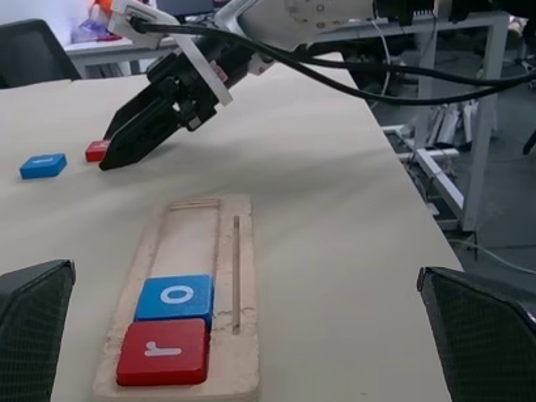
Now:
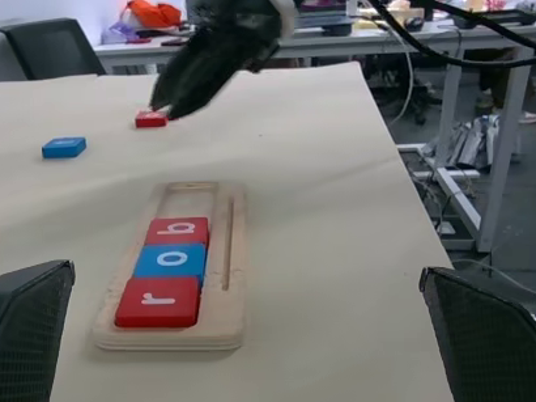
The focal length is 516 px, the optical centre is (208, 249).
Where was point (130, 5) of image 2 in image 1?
[97, 1]
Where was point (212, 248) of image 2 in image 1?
[219, 279]
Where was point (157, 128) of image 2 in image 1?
hidden
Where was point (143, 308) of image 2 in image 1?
[146, 361]
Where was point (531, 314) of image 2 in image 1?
on the gripper
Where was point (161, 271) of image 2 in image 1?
[165, 311]
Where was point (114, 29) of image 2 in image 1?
[84, 27]
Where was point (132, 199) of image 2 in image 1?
[121, 224]
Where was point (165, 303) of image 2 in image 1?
[171, 354]
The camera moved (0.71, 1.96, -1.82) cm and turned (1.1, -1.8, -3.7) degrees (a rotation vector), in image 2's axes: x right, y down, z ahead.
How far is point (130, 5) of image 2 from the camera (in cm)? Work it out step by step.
Same point in image 1: (97, 1)
Lens distortion: small
Corrected for the turn = (97, 1) rotated by (-1.1, 1.8, 3.7) degrees = (130, 8)
Shift in y = 8 - 5 = 3 px, too small to triangulate
Depth ≈ 152.2 cm
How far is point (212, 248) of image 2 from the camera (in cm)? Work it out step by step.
Same point in image 1: (219, 279)
Lens distortion: small
Corrected for the turn = (219, 279) rotated by (-1.1, 1.8, 3.7) degrees = (233, 290)
Shift in y = 290 - 248 = 42 px
Pixels from centre = 290 - 249 = 41 px
Depth = (focal length × move down - pixels from centre × move ahead) / shift = (516 × 1.96 - 41 × (-1.82)) / 42 = (1011.36 - (-74.62)) / 42 = 1085.98 / 42 = 25.9 cm
